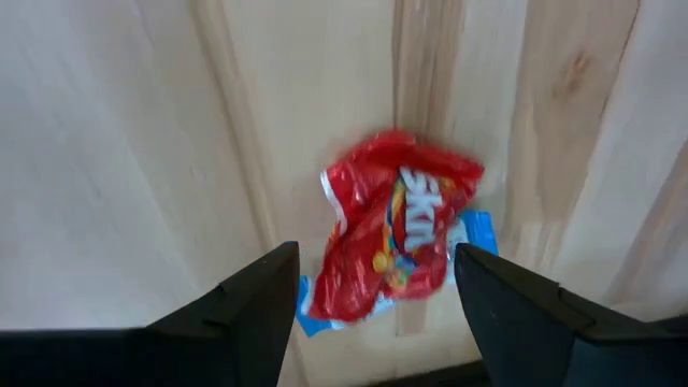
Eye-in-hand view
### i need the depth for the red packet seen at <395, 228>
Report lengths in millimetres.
about 116 millimetres

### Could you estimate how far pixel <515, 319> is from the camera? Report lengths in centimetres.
about 7.5 centimetres

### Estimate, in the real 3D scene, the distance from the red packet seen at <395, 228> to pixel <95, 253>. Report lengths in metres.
about 0.113 metres

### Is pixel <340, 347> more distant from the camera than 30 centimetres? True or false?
false

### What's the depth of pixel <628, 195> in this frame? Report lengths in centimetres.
about 16.3 centimetres

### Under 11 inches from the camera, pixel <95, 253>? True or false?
true

